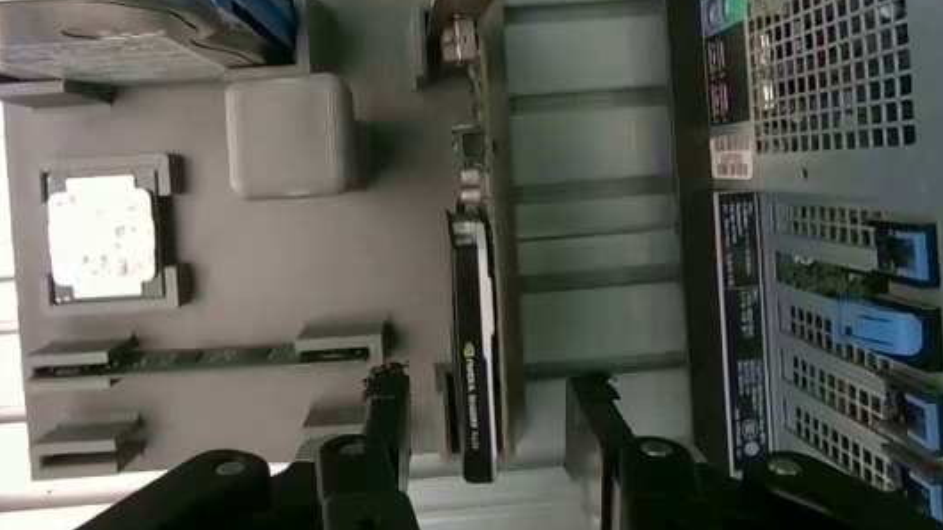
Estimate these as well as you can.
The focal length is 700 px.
Comparing the case at pixel <828, 20> with the cpu at pixel <102, 237>, the object at greater depth is the cpu.
Ranking the rounded grey block at pixel <290, 132> and the grey tray at pixel <328, 287> by depth, the farther comes out as the grey tray.
From where the picture was taken, the hard drive at pixel <61, 8> is about 164 millimetres away.
Measured from the camera, the closer of the gpu at pixel <477, 287> and the green memory stick at pixel <203, 358> is the gpu.
